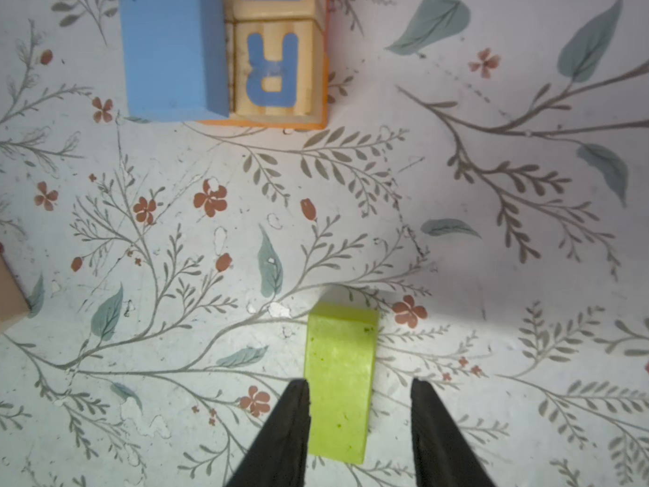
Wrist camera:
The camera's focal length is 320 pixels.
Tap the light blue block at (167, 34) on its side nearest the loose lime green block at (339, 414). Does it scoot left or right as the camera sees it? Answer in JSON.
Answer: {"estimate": "left"}
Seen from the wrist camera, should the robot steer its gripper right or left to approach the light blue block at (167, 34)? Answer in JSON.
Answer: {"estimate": "left"}
